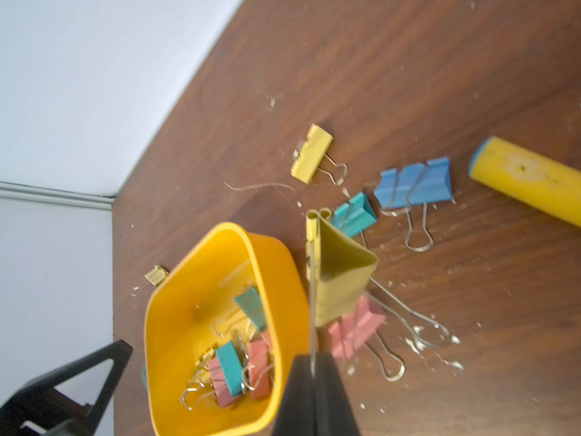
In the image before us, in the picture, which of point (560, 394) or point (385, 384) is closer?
point (560, 394)

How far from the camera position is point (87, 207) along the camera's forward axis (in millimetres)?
758

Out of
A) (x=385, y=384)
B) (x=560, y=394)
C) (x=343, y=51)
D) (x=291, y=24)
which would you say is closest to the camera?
(x=560, y=394)

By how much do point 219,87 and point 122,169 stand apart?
0.429 m

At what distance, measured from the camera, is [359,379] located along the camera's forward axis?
21.2 cm

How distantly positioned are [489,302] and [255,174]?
0.265m

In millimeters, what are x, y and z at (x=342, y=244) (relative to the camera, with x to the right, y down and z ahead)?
(19, 9, 92)

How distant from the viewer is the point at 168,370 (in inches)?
13.70

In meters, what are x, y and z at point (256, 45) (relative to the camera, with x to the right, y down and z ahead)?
(-0.047, -0.225, 0.372)

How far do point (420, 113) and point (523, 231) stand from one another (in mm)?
107

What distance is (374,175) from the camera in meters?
0.227

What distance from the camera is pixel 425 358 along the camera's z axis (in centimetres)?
18.2

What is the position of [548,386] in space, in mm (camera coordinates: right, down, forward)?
(143, 87, 139)

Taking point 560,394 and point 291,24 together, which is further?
point 291,24

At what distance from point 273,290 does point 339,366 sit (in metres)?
0.085

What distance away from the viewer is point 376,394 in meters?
0.201

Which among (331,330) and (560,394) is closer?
(560,394)

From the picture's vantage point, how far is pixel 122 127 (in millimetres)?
583

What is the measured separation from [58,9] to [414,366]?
0.595 metres

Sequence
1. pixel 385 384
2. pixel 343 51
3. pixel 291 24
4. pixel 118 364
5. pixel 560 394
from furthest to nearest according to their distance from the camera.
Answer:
pixel 291 24
pixel 343 51
pixel 118 364
pixel 385 384
pixel 560 394

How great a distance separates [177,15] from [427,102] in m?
0.411

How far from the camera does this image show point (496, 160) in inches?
5.86

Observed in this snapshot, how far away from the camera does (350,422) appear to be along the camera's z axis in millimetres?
62
